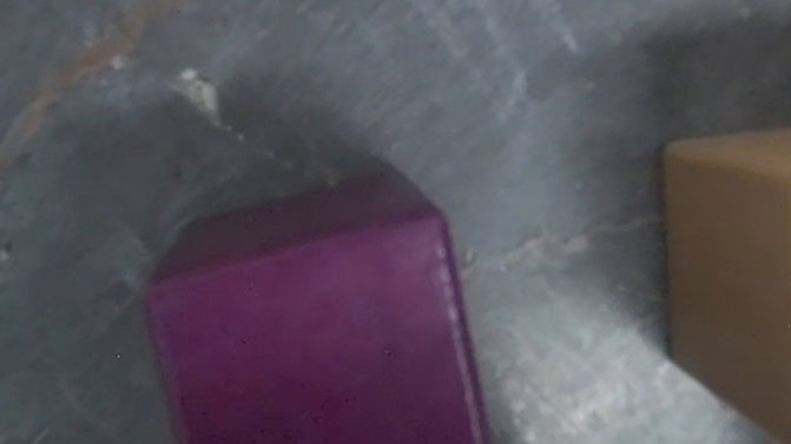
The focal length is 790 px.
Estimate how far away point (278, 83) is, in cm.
10.0
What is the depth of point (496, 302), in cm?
10.5
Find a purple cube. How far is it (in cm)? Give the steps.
Location: (310, 339)
Edges: (174, 412), (468, 338)
Apparent size = sqrt((468 - 174)^2 + (412 - 338)^2) = 303 px
True size: about 2.8 cm
Depth = focal length * true size / apparent size = 790 * 2.8 / 303 = 7.3 cm
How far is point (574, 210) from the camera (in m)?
0.105
